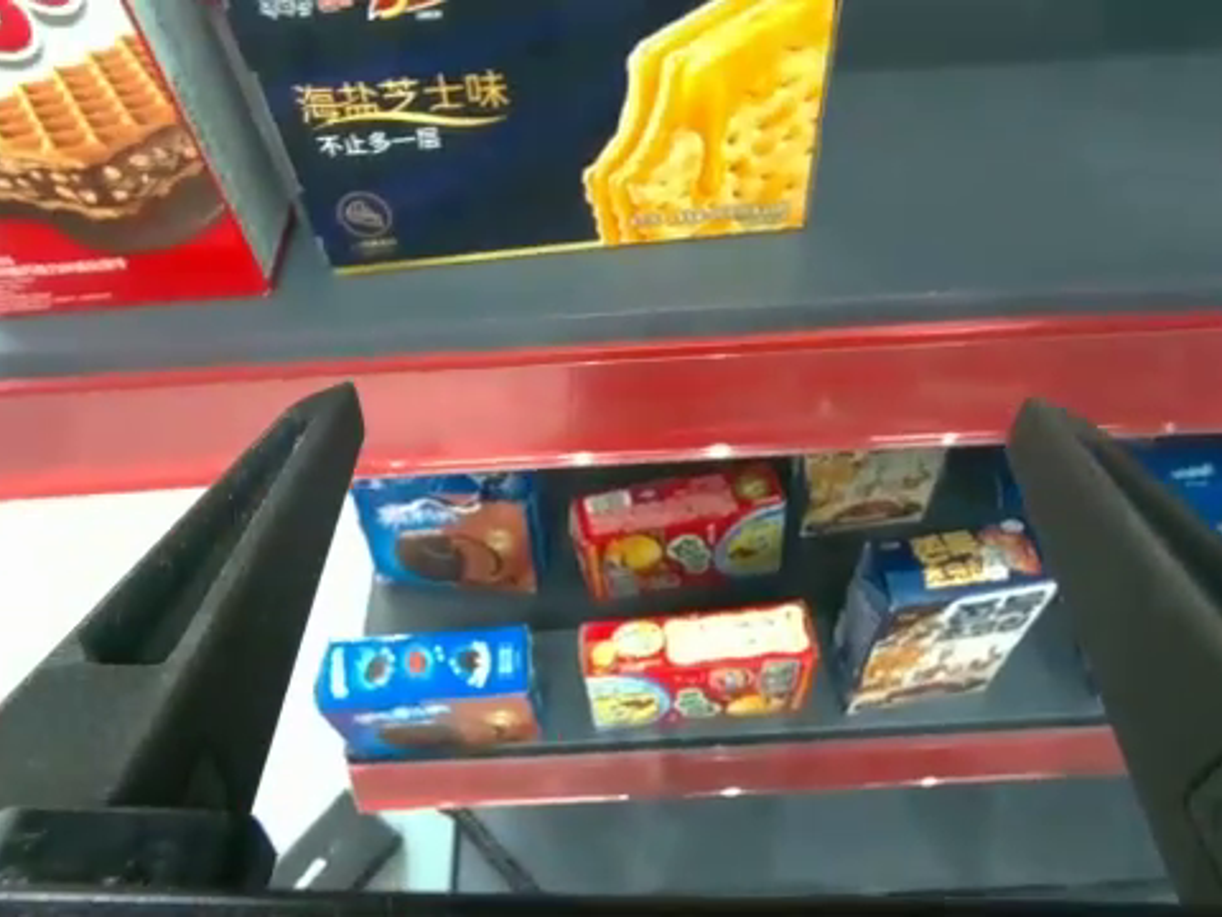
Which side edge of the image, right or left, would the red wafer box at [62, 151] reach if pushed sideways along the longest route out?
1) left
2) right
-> 2
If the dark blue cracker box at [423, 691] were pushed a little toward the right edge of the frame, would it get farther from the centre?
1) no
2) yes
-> 1
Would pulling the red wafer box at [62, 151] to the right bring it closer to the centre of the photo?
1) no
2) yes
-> 2
